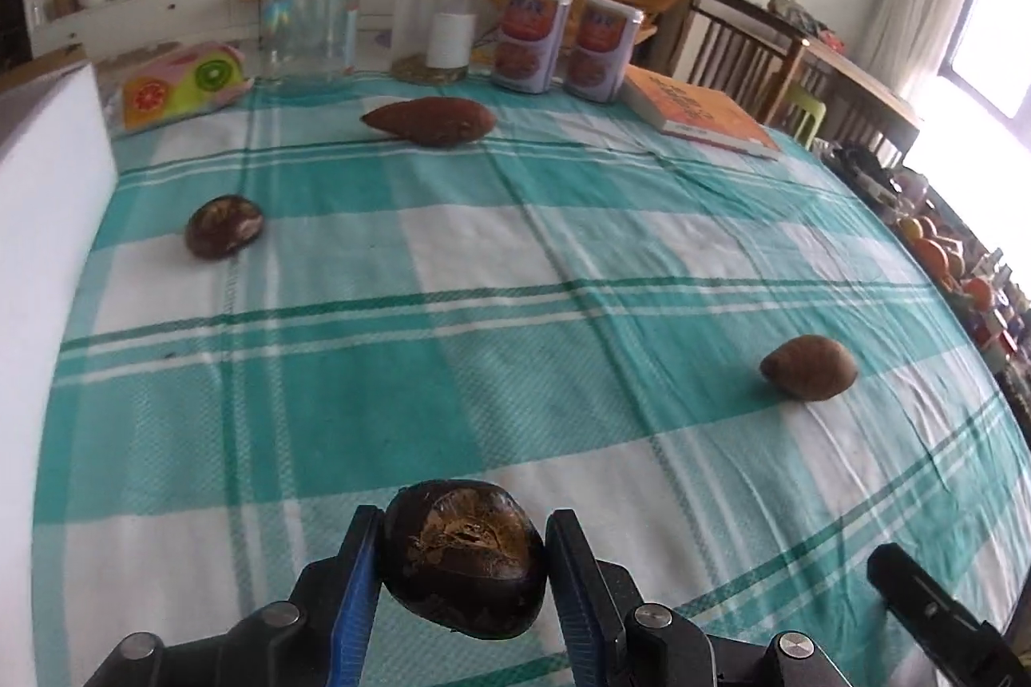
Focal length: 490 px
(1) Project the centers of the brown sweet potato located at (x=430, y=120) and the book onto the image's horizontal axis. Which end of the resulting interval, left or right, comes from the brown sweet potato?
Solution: left
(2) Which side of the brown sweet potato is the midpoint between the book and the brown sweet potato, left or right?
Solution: right
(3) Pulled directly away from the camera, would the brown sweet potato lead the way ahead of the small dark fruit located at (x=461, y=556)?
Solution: yes
